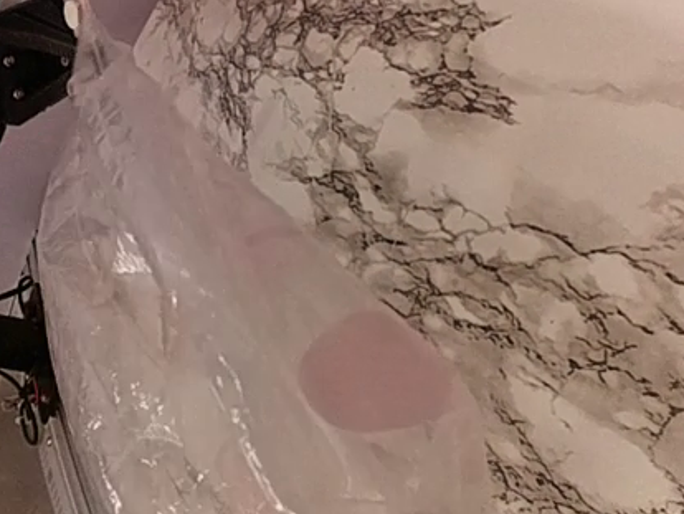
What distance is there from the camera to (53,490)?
521mm

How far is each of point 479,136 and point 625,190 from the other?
0.243 ft

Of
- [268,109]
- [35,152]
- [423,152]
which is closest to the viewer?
[423,152]

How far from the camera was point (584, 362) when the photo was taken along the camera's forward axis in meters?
0.187

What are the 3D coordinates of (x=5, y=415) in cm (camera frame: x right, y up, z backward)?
(-49.5, -22.7, -71.4)

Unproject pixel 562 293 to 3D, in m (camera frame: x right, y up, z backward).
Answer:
(0.081, -0.013, -0.200)

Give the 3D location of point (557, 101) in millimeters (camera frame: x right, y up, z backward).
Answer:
(88, 65, -218)

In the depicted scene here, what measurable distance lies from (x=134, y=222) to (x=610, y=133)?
0.188 meters

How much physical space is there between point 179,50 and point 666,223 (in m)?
0.477

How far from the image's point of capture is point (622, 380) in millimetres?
176

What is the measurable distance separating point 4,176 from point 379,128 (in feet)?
2.088

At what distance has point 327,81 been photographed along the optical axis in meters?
0.332

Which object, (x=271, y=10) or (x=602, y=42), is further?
(x=271, y=10)

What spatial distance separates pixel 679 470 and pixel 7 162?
31.66 inches

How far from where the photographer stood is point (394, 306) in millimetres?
256

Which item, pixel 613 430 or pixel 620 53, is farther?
pixel 620 53

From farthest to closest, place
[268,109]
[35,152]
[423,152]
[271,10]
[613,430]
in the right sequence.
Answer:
[35,152]
[271,10]
[268,109]
[423,152]
[613,430]

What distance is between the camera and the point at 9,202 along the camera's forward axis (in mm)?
718

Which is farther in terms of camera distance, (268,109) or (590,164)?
(268,109)

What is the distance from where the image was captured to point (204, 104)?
443mm

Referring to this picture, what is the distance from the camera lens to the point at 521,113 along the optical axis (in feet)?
0.754

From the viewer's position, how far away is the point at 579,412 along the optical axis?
18.4cm

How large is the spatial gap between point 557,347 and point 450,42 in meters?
0.161
